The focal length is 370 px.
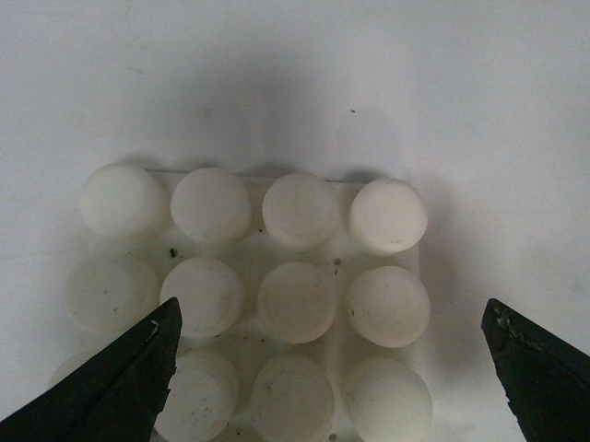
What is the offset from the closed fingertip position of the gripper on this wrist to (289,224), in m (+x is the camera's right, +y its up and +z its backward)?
(-0.010, 0.023, -0.025)

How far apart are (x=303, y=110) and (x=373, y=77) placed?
0.036 meters

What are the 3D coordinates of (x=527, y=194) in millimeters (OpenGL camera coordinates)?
(100, 13, -157)

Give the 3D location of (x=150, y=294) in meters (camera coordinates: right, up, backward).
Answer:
(-0.048, -0.023, -0.122)

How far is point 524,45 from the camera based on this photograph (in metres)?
0.173

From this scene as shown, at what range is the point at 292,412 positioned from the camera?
11.0cm

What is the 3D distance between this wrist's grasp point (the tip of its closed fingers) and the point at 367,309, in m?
0.027

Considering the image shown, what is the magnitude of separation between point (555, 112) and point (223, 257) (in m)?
0.161

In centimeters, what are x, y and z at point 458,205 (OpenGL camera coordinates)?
(6.9, 0.8, -15.5)

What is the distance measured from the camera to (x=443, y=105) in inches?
6.49

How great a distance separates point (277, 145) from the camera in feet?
0.522

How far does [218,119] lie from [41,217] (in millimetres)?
84

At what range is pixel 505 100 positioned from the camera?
0.166 metres

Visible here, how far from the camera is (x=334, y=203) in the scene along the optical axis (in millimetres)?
130

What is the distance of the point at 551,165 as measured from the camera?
0.160 m

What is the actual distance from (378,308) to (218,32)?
0.467 ft

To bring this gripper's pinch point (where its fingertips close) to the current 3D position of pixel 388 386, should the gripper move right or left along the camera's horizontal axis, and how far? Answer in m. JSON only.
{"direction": "right", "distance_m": 0.021}

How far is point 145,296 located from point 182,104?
0.288ft

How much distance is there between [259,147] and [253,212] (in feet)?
0.113

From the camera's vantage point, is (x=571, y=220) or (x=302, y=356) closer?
(x=302, y=356)

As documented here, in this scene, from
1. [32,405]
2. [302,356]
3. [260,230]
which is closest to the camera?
[32,405]

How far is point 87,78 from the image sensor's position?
6.45 inches

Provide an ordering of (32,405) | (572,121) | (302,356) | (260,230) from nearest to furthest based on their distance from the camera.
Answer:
1. (32,405)
2. (302,356)
3. (260,230)
4. (572,121)

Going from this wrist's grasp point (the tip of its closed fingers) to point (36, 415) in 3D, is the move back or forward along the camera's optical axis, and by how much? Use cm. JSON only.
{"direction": "back", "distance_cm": 3.9}

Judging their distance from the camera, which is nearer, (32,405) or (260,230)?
(32,405)

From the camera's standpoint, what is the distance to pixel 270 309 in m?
0.117
